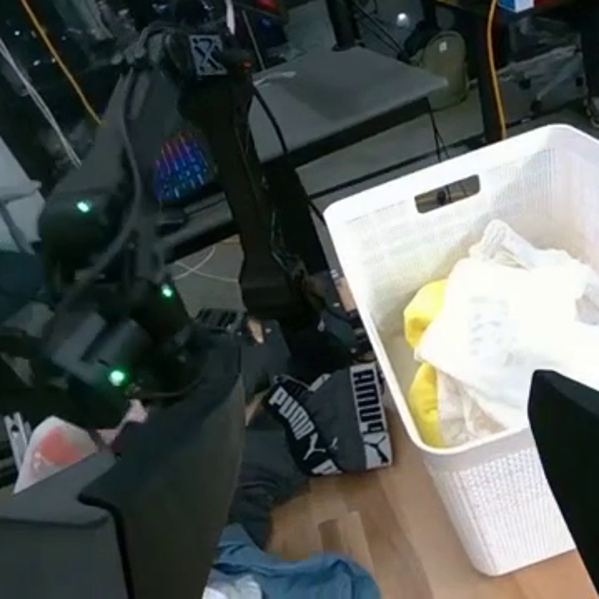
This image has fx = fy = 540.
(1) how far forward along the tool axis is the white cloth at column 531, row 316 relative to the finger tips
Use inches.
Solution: It's 12.8 in.
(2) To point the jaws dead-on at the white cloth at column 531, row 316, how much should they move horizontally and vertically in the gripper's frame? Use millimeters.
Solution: The gripper should go 146 mm right and 118 mm down.
